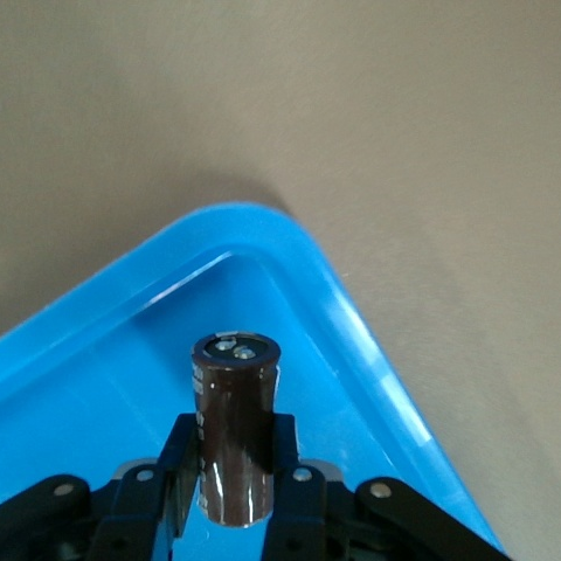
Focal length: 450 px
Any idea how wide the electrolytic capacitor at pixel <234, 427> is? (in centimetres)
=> I'd estimate 2.4 cm.
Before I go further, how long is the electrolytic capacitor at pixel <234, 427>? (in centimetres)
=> 6.6 cm.
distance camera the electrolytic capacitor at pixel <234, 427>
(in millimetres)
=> It's roughly 142 mm from the lens.
